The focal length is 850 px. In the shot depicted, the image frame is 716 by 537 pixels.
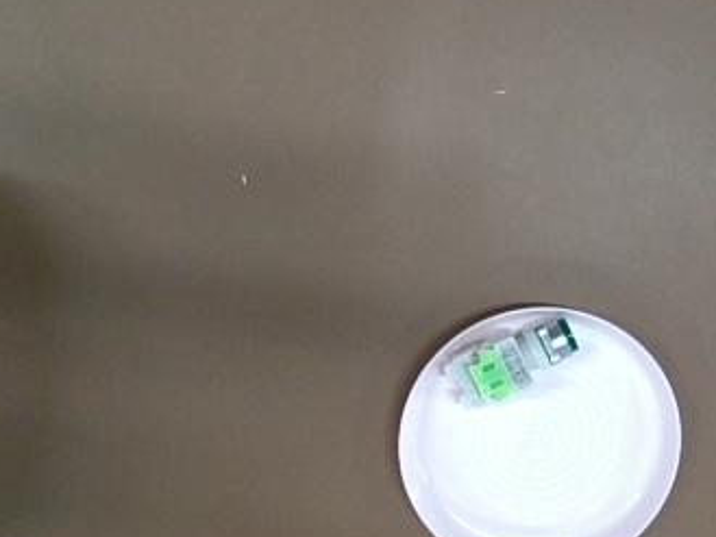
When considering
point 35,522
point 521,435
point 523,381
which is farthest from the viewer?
point 35,522

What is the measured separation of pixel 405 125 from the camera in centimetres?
53.0

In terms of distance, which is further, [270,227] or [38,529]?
[38,529]

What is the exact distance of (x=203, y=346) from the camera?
56.2 cm

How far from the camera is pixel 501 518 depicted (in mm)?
554

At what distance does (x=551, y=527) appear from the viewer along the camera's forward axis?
552mm

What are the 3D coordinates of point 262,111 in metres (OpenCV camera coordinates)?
(-0.056, -0.095, 0.538)

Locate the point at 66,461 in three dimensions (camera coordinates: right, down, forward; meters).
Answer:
(-0.189, 0.128, 0.581)

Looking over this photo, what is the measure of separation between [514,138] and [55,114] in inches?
11.02

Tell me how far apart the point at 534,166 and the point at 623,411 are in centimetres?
17.3

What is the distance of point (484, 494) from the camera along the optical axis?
55.4cm

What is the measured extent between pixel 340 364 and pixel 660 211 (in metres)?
0.23

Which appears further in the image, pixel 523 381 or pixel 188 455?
pixel 188 455

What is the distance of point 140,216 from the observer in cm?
55.4

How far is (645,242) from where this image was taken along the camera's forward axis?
52.4cm

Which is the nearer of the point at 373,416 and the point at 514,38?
the point at 514,38

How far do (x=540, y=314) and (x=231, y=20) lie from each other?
0.849 feet

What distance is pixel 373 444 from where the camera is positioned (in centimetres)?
56.0

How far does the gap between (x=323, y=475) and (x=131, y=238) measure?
195 millimetres

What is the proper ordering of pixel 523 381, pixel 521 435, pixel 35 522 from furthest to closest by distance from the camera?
pixel 35 522 > pixel 521 435 > pixel 523 381

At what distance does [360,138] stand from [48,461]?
0.969 feet

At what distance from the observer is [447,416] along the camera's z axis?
0.55 meters

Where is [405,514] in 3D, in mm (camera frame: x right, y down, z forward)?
(32, 167, 564)
